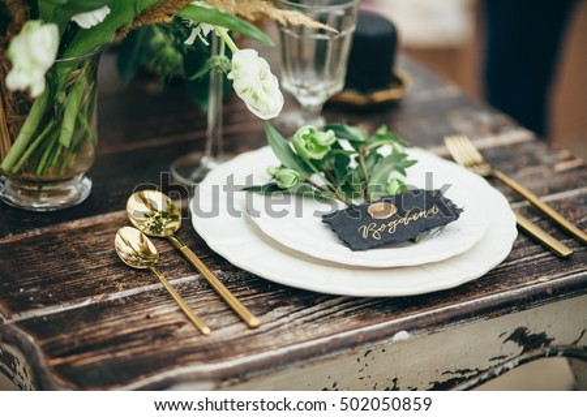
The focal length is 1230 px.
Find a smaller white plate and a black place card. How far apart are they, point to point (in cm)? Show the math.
Smaller white plate: pixel (329, 248), depth ≈ 100.5 cm
Black place card: pixel (391, 219), depth ≈ 104.1 cm
Offset across the image ≈ 5.9 cm
Depth offset = 104.1 - 100.5 = 3.6 cm
Distance = sqrt(offset across the image^2 + depth offset^2) = sqrt(5.9^2 + 3.6^2) = 6.9 cm
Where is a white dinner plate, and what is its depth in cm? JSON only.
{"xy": [329, 275], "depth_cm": 99.8}
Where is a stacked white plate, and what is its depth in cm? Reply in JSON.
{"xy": [324, 257], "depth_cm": 99.1}
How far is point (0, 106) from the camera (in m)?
1.050
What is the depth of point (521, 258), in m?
1.078
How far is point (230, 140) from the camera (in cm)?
131.1
